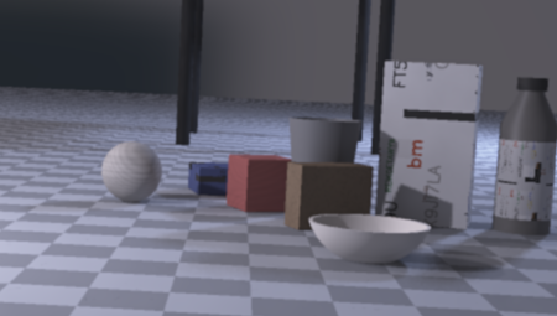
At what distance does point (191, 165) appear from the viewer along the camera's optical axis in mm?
1282

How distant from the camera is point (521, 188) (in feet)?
3.477

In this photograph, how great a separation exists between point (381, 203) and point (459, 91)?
139mm

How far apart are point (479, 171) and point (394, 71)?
741 mm

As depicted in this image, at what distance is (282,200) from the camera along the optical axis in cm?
112.3

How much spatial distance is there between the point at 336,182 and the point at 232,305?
364 mm

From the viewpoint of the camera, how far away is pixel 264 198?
1.114 metres

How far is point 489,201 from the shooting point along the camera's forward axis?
52.94 inches

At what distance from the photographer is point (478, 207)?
1272mm

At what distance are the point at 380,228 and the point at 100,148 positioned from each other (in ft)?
3.337

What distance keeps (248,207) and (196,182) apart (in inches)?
6.21

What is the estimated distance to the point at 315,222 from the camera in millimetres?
855

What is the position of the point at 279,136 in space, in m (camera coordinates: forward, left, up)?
(2.430, -0.001, 0.049)

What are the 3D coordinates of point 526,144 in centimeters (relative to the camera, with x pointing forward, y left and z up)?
(105.6, -24.5, 1.3)

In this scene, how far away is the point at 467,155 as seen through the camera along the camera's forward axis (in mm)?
1069

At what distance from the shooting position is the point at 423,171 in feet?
3.544

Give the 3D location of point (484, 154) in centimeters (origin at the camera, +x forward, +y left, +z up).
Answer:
(221.2, -42.8, 0.7)
